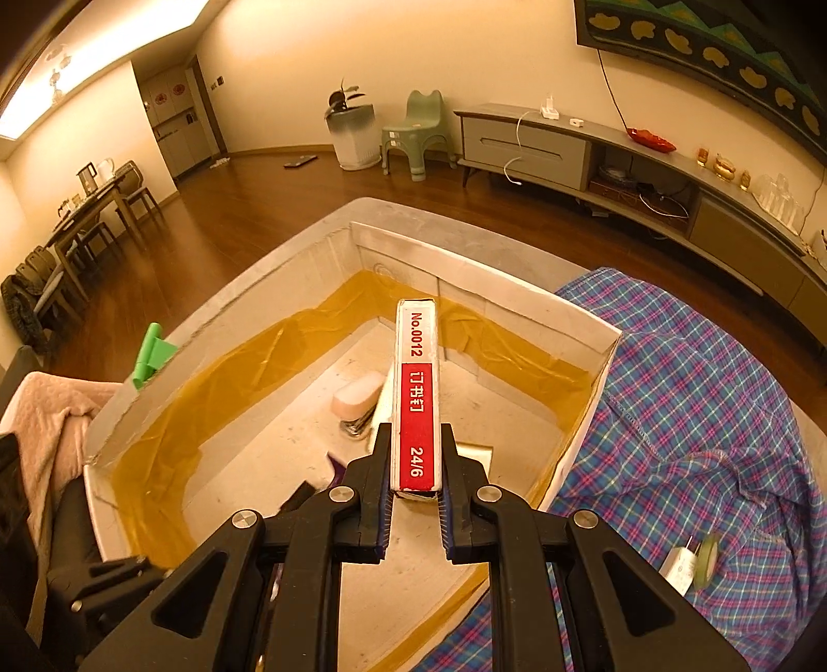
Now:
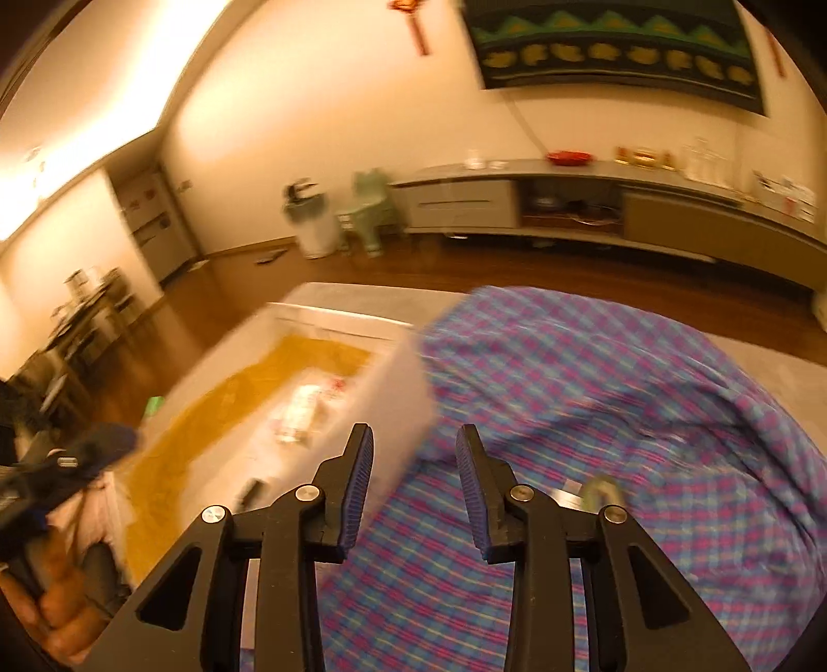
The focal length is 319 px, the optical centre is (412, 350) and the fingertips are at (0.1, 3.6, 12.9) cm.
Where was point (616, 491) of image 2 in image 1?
[717, 551]
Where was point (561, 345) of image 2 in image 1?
[692, 372]
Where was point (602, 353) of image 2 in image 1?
[727, 396]
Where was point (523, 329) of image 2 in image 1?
[658, 339]
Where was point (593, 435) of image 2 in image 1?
[708, 487]
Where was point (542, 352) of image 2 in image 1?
[675, 375]
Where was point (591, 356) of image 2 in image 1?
[717, 396]
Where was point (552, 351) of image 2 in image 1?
[683, 377]
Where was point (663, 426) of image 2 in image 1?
[757, 490]
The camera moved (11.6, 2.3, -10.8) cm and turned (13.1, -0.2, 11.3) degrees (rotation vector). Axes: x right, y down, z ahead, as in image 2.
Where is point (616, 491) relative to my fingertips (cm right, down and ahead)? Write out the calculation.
Match in image 1: (717, 551)
Lens distortion: too large to triangulate
Depth by eye ≈ 19.6 cm
Right of the camera ≈ 16.1 cm
Down from the camera ≈ 11.1 cm
Offset = (right, down, depth) - fingertips = (16.1, 11.1, 19.6) - (0.1, 3.6, 12.9) = (16.0, 7.5, 6.7) cm
Between the fingers? no
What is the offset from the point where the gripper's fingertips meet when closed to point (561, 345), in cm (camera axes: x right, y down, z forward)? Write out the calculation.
Match in image 1: (692, 372)
Lens distortion: too large to triangulate
Depth by eye ≈ 32.3 cm
Right of the camera ≈ 16.2 cm
Down from the camera ≈ -0.6 cm
Offset = (right, down, depth) - fingertips = (16.2, -0.6, 32.3) - (0.1, 3.6, 12.9) = (16.1, -4.2, 19.4) cm
Between the fingers? no
